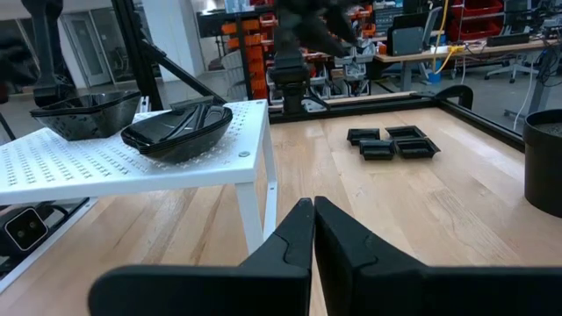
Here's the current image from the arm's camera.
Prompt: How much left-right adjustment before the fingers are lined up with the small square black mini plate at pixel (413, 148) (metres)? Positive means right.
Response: 0.217

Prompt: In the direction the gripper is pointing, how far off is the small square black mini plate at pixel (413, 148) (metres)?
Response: 0.374

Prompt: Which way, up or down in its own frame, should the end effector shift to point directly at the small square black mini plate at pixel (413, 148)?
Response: down

